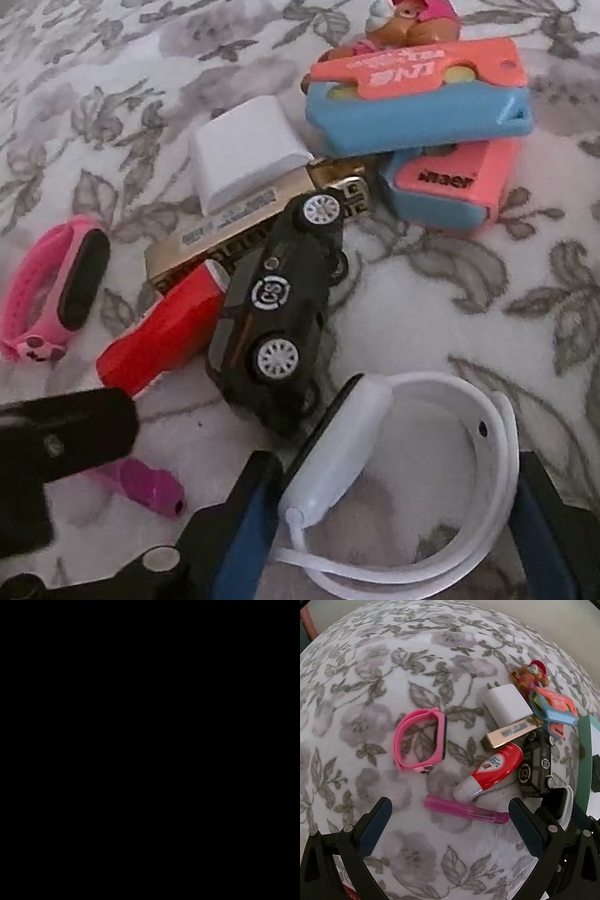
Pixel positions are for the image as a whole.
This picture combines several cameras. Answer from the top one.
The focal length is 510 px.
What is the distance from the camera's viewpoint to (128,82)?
277 mm

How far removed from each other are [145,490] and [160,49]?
260mm

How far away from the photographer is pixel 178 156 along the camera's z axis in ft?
0.738

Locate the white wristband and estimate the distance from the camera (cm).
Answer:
(420, 490), 12.5 cm

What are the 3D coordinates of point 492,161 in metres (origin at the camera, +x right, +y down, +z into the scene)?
(0.058, -0.044, 0.146)

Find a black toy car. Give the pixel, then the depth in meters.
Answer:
(279, 316), 0.127 meters

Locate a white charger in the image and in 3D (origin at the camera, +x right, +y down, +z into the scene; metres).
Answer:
(247, 156), at (-0.019, -0.049, 0.170)

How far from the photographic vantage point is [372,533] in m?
0.124

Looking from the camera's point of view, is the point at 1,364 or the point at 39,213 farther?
the point at 39,213

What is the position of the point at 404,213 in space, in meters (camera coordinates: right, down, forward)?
(0.034, -0.028, 0.162)

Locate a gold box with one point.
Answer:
(247, 235)

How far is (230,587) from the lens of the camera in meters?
0.078

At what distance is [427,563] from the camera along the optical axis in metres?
0.098

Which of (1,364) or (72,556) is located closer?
(72,556)

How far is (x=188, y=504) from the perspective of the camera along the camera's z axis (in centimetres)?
14.5

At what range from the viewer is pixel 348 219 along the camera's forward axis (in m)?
0.173

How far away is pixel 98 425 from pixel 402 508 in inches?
3.17

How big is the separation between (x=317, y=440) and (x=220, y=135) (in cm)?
12.4

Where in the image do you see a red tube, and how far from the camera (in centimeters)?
[165,338], 15.1 centimeters

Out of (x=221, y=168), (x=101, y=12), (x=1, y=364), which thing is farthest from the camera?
(x=101, y=12)

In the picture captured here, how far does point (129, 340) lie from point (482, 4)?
0.732 ft

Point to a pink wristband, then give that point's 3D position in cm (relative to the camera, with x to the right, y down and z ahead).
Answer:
[57, 291], at (-9.5, -0.4, 18.3)

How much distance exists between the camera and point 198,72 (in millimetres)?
258
